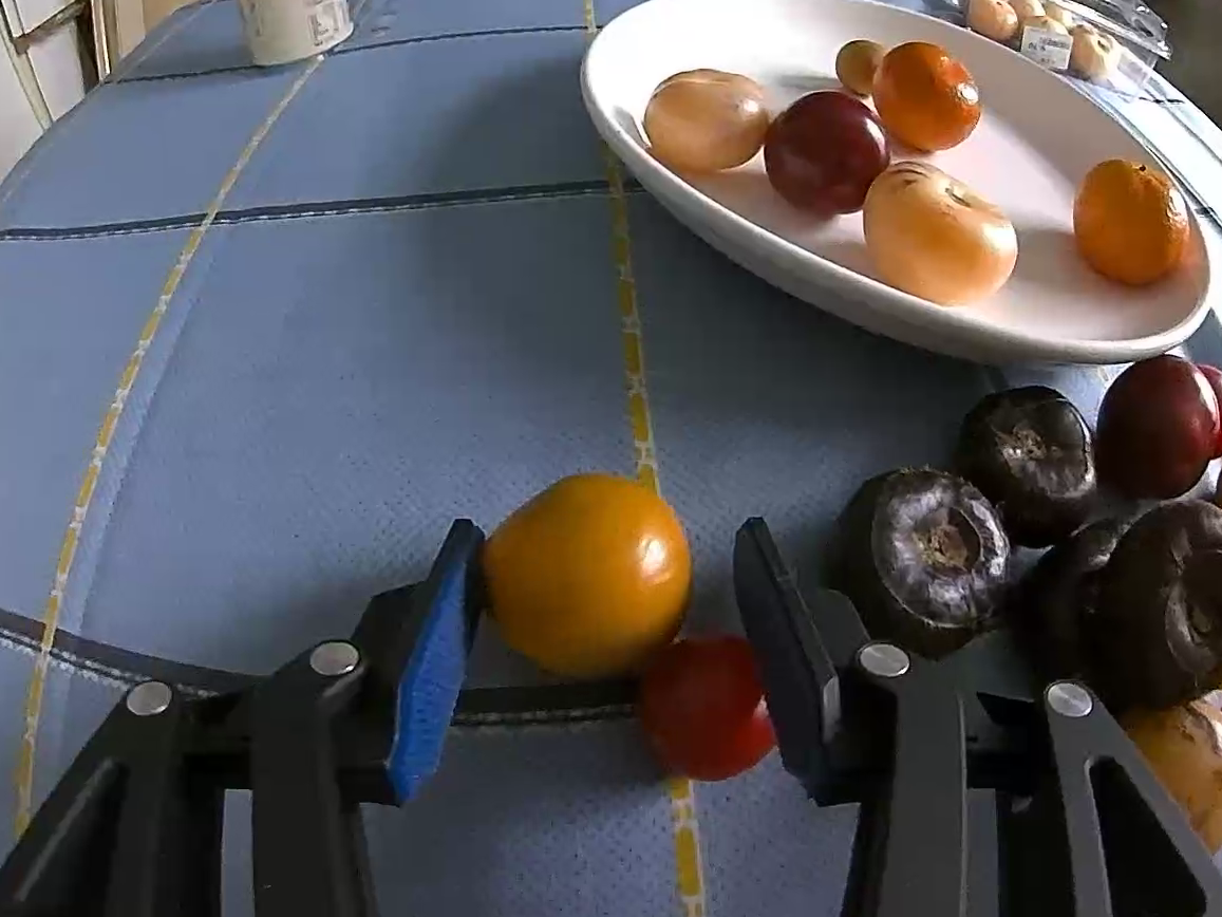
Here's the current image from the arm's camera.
(1) In the wrist camera image, which vertical direction is the white platter near [1039, 135] from the orange near [587, 568]? Reply with down or up.
Solution: up
(2) Would the white platter near [1039, 135] need to be nudged right or left to be horizontally centred in the image?
Solution: left
(3) From this view, does the orange near [587, 568] appear narrower than 2 cm?
Solution: no
